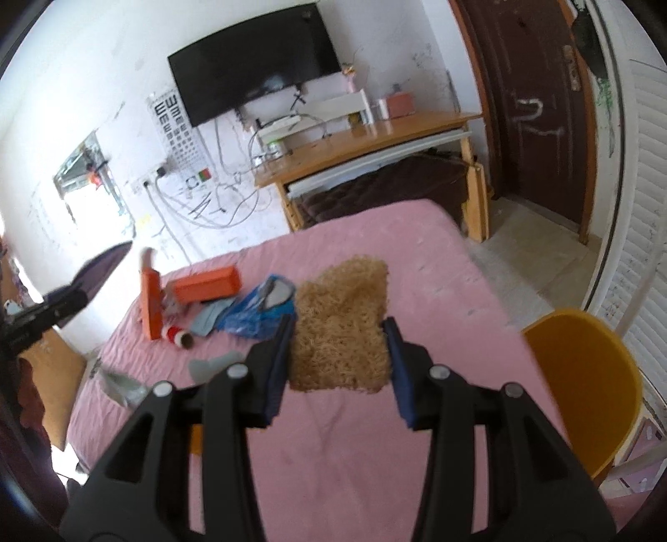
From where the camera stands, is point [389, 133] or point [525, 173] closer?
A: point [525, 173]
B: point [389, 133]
B: point [389, 133]

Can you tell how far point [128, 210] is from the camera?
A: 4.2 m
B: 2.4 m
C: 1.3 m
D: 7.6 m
C: 1.3 m

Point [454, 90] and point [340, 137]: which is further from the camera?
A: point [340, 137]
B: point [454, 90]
B: point [454, 90]

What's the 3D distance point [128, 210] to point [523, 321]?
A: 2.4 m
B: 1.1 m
A: 2.4 m

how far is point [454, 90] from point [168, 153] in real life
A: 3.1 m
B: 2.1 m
B: 2.1 m

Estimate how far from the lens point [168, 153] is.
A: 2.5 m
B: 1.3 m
B: 1.3 m

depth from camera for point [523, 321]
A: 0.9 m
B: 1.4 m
A: 0.9 m

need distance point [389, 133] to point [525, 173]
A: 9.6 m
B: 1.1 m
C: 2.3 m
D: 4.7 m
B: 1.1 m

